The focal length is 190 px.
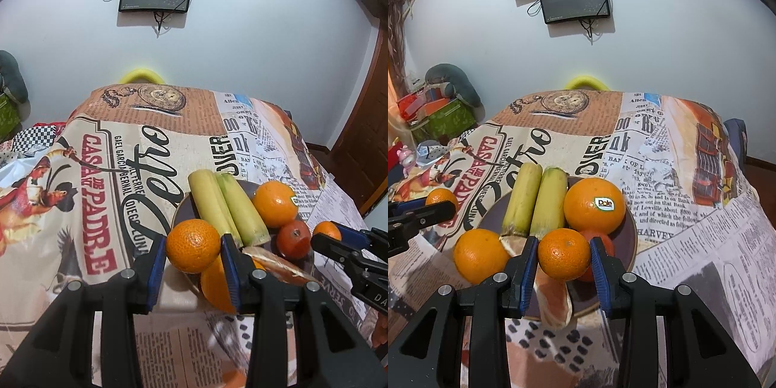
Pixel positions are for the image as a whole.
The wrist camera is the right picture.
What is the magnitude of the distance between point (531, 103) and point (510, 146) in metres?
0.159

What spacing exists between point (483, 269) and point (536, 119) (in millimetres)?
377

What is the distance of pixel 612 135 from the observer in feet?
1.150

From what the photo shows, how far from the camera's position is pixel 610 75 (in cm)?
101.9

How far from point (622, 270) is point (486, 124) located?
0.468 m

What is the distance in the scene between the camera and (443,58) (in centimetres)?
93.8

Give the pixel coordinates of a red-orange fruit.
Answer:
(609, 244)

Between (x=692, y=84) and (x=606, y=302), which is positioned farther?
(x=692, y=84)

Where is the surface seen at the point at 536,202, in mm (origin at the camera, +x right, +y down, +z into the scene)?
(-55, 10, 221)

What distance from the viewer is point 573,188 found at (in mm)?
203

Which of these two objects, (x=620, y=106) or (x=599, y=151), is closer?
(x=599, y=151)

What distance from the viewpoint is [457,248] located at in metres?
0.147

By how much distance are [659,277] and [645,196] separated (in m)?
0.118

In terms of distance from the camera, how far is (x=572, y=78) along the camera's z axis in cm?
107.6

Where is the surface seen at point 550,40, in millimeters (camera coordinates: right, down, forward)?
(-171, -998, 886)

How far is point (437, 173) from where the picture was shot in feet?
0.957

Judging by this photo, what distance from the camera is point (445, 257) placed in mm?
197

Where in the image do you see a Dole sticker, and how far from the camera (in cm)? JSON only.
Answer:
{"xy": [605, 204], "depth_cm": 17.9}

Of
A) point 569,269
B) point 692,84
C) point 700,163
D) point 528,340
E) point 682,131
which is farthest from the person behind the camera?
point 692,84
